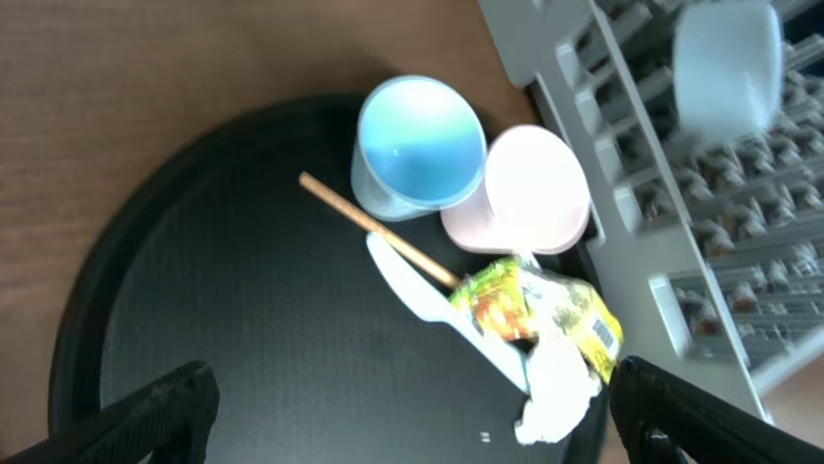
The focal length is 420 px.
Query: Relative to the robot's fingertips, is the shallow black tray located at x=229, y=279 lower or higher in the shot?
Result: In the shot, the shallow black tray located at x=229, y=279 appears higher than the robot's fingertips.
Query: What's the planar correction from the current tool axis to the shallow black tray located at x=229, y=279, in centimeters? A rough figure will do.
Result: Move 12 centimeters to the left and 7 centimeters down.
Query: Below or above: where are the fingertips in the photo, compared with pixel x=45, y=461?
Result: In the photo, the fingertips are above pixel x=45, y=461.
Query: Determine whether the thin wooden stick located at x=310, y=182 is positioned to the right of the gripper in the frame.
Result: No.
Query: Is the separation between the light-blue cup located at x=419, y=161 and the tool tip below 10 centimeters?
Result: No.
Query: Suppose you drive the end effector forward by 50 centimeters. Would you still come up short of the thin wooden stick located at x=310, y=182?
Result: No.
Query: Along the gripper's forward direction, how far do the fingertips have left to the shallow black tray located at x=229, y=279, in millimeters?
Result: 154 millimeters forward.
